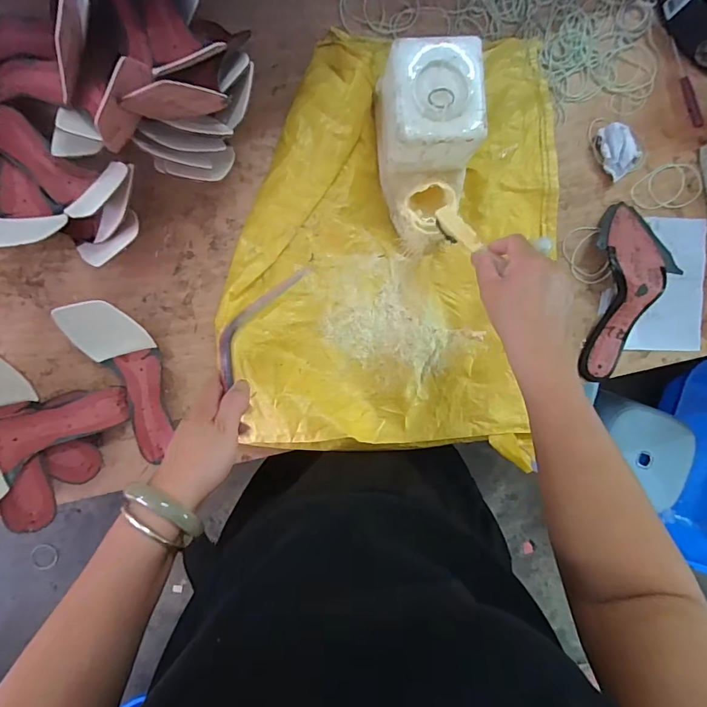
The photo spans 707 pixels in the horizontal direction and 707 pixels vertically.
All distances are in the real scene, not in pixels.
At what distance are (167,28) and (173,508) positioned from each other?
534 millimetres

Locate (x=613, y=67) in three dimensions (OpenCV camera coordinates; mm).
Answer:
(370, -407, 597)

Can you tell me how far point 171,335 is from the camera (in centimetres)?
57.1

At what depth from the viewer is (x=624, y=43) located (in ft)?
1.96

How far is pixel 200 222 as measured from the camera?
1.867 feet

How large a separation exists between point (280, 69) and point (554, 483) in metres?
0.60

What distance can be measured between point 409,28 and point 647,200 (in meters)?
0.42

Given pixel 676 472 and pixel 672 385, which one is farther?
pixel 672 385

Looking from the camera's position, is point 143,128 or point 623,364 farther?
point 623,364

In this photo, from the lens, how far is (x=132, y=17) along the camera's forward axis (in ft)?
1.60

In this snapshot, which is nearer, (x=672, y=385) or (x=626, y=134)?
(x=626, y=134)

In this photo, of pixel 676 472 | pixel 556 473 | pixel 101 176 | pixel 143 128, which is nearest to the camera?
pixel 556 473

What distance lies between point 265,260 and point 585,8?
1.885 feet

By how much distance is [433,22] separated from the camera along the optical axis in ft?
1.89

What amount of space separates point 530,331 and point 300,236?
324mm

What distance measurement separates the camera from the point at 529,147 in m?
0.57

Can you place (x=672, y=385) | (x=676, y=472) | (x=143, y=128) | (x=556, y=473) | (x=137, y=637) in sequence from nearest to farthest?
(x=137, y=637) < (x=556, y=473) < (x=143, y=128) < (x=676, y=472) < (x=672, y=385)

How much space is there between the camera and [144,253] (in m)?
0.56

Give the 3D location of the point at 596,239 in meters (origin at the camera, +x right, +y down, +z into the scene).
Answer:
(0.347, -0.163, 0.600)

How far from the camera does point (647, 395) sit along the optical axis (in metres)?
1.25

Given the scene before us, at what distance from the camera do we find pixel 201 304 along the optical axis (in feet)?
1.89

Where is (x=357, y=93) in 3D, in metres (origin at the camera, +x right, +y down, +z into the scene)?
(0.005, -0.326, 0.526)

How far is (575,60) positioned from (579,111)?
0.232 ft
